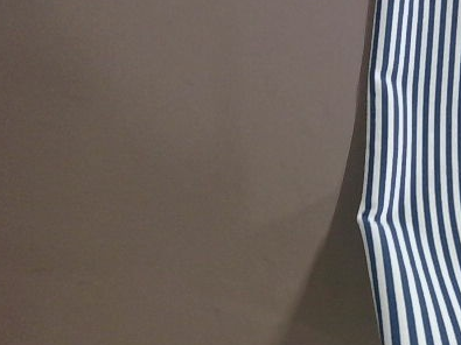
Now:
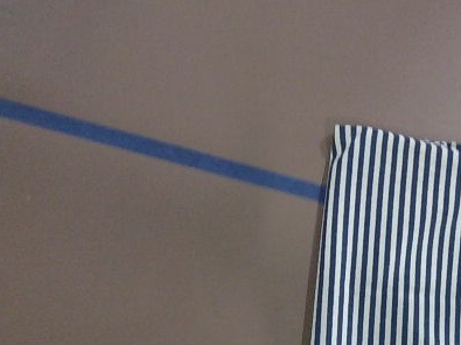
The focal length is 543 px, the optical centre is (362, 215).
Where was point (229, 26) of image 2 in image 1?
out of view
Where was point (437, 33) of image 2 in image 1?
out of view
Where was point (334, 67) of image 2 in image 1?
out of view
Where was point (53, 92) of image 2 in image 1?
out of view
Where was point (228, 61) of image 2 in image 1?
out of view
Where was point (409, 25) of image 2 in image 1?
out of view
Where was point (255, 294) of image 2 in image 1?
out of view
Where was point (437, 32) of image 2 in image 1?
out of view
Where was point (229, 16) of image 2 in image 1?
out of view
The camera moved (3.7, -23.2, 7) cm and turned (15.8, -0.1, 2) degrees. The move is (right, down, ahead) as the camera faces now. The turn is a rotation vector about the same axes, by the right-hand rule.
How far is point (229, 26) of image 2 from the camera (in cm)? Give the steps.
Same point in image 1: out of view, so can't triangulate
Depth: about 30.3 cm
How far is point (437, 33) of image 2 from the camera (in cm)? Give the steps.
Same point in image 1: out of view, so can't triangulate
Depth: about 32.3 cm
